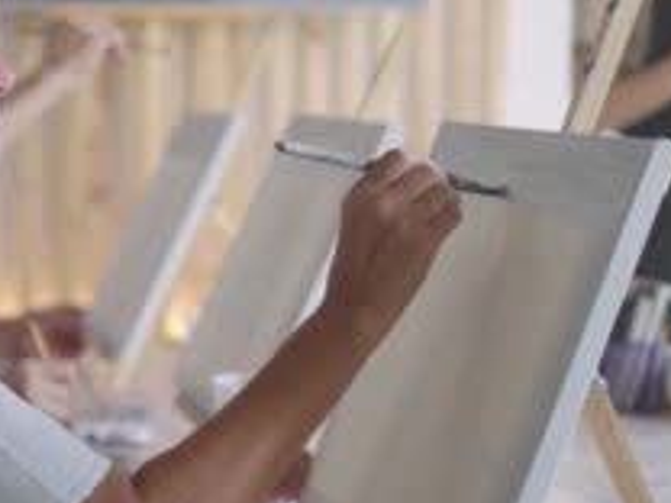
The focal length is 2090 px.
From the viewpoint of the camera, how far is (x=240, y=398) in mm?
1363

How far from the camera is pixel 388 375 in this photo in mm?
1661

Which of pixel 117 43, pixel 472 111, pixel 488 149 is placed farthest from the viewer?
pixel 472 111

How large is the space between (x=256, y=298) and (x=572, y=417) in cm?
102

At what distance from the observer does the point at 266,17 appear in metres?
4.88

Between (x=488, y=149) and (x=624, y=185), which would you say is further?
(x=488, y=149)

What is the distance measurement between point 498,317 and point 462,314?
0.07m

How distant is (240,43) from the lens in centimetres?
494

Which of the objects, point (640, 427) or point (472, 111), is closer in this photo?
point (640, 427)

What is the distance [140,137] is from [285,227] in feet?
8.60

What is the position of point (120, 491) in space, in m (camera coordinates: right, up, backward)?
(-0.13, -0.15, -1.29)

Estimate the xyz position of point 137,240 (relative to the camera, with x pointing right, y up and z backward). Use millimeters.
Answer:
(-301, 17, -3163)

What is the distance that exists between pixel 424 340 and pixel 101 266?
3.34 metres

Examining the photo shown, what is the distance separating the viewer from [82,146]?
4.87 meters

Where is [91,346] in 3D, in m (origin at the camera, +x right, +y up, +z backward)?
(-0.37, -0.14, -3.15)

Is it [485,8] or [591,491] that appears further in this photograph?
[485,8]

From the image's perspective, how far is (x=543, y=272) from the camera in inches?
56.3

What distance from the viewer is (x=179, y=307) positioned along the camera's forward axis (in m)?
4.94

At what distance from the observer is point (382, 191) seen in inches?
55.5

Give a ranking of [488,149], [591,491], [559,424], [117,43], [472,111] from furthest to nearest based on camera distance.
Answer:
[472,111] → [117,43] → [591,491] → [488,149] → [559,424]

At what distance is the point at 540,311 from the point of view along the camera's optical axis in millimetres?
1413

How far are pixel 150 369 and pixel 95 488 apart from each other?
2040 mm

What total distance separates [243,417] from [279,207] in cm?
105
